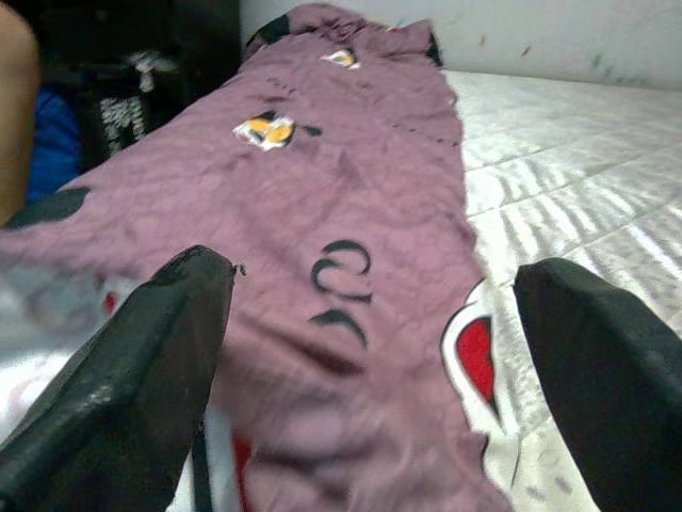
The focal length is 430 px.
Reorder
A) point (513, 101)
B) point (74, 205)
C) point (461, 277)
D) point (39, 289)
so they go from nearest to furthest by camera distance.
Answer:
point (39, 289) → point (461, 277) → point (74, 205) → point (513, 101)

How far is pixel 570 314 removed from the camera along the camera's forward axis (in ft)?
0.261

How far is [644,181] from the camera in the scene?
0.567 metres

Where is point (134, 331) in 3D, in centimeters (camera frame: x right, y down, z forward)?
(-3.1, 1.2, 6.5)

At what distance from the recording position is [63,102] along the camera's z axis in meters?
1.057

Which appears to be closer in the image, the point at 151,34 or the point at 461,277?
the point at 461,277

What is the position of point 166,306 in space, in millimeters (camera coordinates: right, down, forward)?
(-28, 9, 71)

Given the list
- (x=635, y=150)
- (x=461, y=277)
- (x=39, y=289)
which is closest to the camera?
(x=39, y=289)

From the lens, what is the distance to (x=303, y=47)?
3.305 feet

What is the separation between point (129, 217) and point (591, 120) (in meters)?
0.828

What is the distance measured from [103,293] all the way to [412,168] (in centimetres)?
39.0

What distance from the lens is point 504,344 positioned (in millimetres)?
295

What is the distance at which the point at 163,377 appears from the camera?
0.214ft

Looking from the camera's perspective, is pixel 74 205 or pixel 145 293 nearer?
pixel 145 293

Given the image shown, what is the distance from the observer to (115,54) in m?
0.938

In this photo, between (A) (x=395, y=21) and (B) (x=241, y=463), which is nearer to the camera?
(B) (x=241, y=463)

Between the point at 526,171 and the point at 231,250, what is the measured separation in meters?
0.427

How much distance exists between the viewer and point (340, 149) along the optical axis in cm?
50.7

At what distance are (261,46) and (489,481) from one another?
1172 mm

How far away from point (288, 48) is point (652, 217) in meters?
0.822

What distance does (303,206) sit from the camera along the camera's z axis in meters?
0.389

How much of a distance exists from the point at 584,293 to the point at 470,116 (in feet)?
2.575

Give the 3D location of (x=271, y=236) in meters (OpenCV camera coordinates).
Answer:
(-0.053, -0.012, 0.332)
